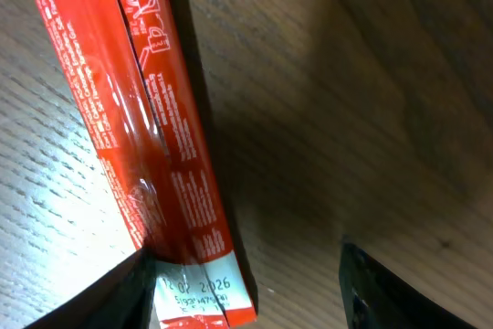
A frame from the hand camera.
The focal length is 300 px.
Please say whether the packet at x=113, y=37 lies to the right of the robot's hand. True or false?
False.
